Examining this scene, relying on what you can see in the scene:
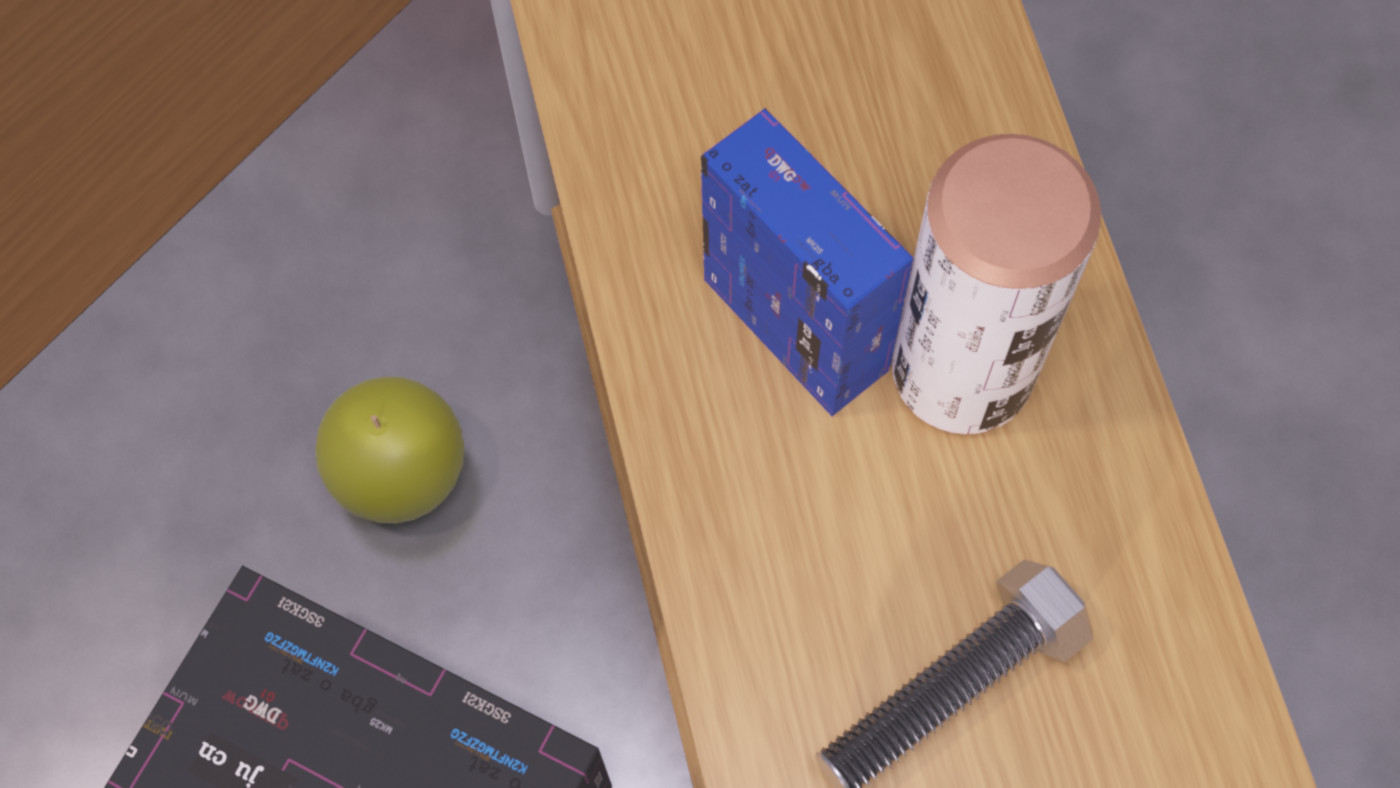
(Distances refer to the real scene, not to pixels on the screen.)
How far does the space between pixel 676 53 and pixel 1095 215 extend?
0.771ft

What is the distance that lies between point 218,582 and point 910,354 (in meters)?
0.390

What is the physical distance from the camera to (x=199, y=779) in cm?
71.5

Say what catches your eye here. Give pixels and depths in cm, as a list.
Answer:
- box (801, 261): 57.6 cm
- can (992, 279): 53.5 cm

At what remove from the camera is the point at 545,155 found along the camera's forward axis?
85.9cm

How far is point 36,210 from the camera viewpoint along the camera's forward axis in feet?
6.158

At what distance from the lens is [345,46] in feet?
6.387

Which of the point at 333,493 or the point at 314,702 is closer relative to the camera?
the point at 314,702

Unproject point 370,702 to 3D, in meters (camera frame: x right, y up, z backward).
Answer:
(-0.134, -0.126, -0.725)

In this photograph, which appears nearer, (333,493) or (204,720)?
(204,720)

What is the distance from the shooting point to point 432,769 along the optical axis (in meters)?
0.715

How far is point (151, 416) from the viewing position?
87.6cm

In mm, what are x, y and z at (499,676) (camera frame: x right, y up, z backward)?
(-93, -131, -826)

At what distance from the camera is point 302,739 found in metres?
0.720

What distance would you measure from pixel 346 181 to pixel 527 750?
347 mm

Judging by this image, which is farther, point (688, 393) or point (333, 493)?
point (333, 493)

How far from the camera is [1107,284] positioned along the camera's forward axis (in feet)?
2.223

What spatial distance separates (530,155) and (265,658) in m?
0.274
